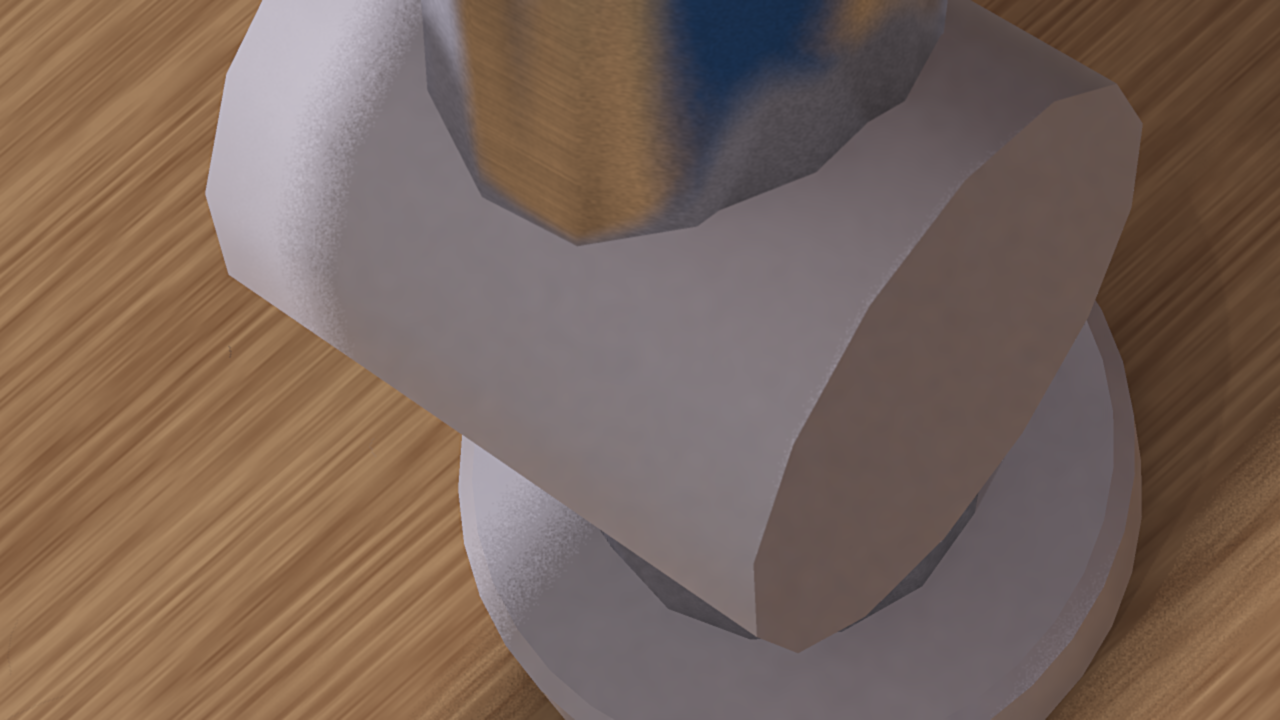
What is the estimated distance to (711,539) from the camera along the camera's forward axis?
0.490 metres

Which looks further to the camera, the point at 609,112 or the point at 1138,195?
the point at 1138,195

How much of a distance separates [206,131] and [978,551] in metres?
0.226

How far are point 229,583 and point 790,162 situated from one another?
26.9 cm

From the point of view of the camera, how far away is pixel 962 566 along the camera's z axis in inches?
24.91

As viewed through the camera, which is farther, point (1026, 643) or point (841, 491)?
point (1026, 643)

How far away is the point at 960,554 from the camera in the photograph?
24.95 inches

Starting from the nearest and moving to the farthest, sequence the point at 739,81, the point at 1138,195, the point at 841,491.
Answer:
the point at 739,81 < the point at 841,491 < the point at 1138,195

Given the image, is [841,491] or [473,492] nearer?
[841,491]

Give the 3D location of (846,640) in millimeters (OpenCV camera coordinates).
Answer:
(42, 56, 632)

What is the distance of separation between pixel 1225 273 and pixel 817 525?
0.695 feet

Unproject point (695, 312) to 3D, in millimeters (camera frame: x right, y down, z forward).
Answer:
(8, -7, 478)

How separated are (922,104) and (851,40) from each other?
0.028 meters

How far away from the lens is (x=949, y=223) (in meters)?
0.475

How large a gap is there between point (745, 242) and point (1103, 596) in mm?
188

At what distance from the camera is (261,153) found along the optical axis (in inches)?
20.37

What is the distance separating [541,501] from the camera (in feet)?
2.153

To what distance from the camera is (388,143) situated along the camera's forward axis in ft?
1.647

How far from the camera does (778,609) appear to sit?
1.664ft

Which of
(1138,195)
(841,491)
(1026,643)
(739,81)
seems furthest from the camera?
(1138,195)

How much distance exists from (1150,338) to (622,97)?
25.2 centimetres

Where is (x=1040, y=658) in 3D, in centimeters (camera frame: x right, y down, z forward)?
(8.0, 5.9, 62.5)

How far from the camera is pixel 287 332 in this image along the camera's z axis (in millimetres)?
723
